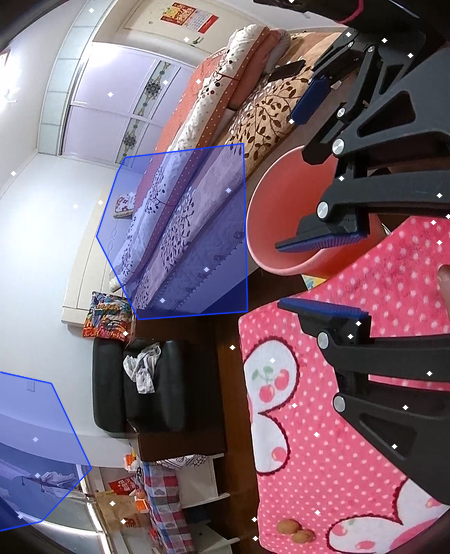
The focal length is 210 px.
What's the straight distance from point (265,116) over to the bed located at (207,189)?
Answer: 31.3 centimeters
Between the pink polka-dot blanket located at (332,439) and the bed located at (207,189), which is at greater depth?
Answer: The bed
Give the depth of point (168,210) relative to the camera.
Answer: 93.3 centimeters
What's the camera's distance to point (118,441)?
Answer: 109.6 centimeters
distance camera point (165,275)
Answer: 94.7 centimeters
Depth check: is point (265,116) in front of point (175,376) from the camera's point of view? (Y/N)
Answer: Y
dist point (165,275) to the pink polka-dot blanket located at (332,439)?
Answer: 89.3 centimeters
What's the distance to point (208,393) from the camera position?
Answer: 112.7 centimeters
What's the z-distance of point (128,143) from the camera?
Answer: 228.3 centimeters
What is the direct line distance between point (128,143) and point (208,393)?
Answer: 304.2 centimeters
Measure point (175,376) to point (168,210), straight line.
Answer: 87.5 centimeters
